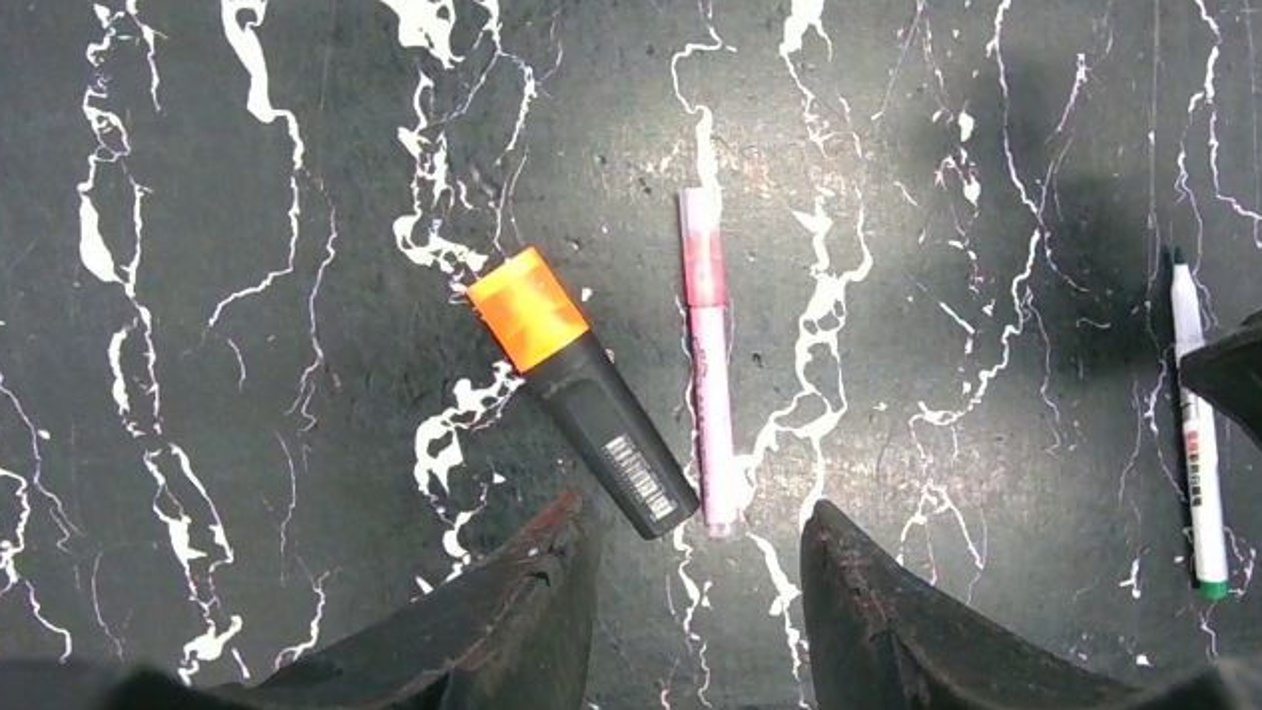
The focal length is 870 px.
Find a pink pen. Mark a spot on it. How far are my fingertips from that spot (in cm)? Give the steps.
Where the fingertips would meet: pixel (696, 508), depth ~ 14.9 cm
Pink pen: pixel (698, 198), depth ~ 28.3 cm
Forward = object depth - fingertip depth = 28.3 - 14.9 = 13.4 cm
Right of the fingertips ~ -0.1 cm
Down from the fingertips ~ -8.5 cm
Total distance = sqrt(forward**2 + right**2 + down**2) = sqrt(13.4**2 + (-0.1)**2 + (-8.5)**2) = 15.9 cm
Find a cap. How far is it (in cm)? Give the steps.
Position in the image: (523, 302)
Opposite edges: (500, 268), (555, 351)
Size in the image = sqrt((555 - 500)**2 + (351 - 268)**2) = 100 px
Real size ~ 3.1 cm
Depth = focal length * real size / size in the image = 870 * 3.1 / 100 = 27.0 cm
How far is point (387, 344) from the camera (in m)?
0.29
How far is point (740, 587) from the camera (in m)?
0.32
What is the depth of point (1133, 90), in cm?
30.2
